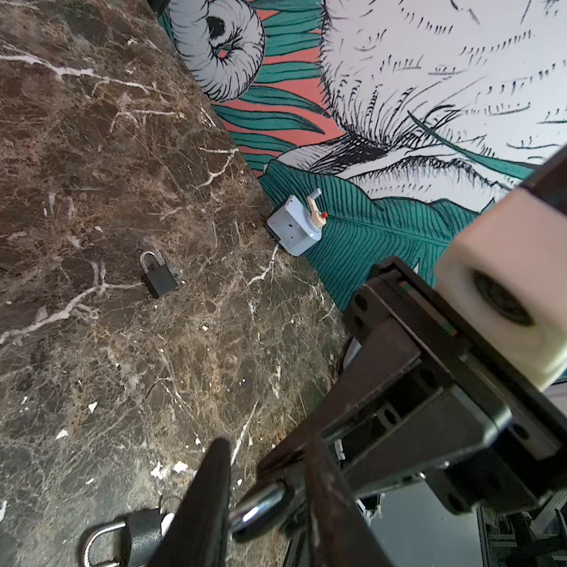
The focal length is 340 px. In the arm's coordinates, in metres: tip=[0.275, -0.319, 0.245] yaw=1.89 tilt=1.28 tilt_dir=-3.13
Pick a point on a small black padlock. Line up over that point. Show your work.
Small black padlock: pixel (160, 280)
Going straight down, the gripper lands at: (3, 518)
Error right in the image ≈ 0.064 m
Error up in the image ≈ 0.202 m
Image right, in the arm's axes = (cos(yaw), sin(yaw)) = (cos(1.89), sin(1.89)) = (-0.314, 0.949)
Image up, in the arm's axes = (-sin(yaw), cos(yaw)) = (-0.949, -0.314)
Move = error right · image right + error up · image up = 0.064 · (-0.314, 0.949) + 0.202 · (-0.949, -0.314) = (-0.212, -0.003) m
Target = tip + move = (0.275, -0.319) + (-0.212, -0.003) = (0.063, -0.322) m
Distance to move = √((-0.212)² + (-0.003)²) = 0.212 m
Lined up to begin with (within 0.02 m)? 0.212 ≥ 0.02, so no
